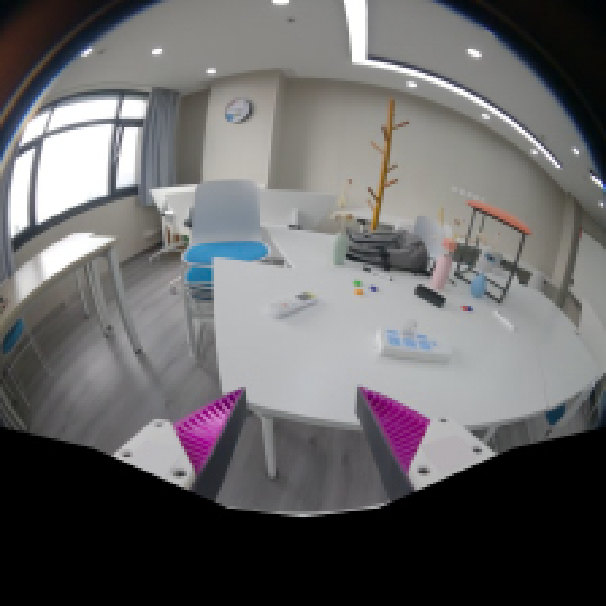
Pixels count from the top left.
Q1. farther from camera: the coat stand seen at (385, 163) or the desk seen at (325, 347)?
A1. That would be the coat stand.

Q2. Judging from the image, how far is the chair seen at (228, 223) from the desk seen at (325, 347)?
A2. Close to 1.11 m.

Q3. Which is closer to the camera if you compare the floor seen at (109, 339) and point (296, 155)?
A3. The nearer one is the floor seen at (109, 339).

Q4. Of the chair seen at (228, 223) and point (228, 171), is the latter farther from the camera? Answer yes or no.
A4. Yes.

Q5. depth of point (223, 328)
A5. The camera is 0.58 m from point (223, 328).

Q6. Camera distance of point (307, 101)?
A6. About 2.27 m.

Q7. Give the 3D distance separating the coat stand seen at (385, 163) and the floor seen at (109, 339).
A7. About 2.51 m, straight-line.

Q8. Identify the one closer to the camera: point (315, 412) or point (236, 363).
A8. That would be point (315, 412).

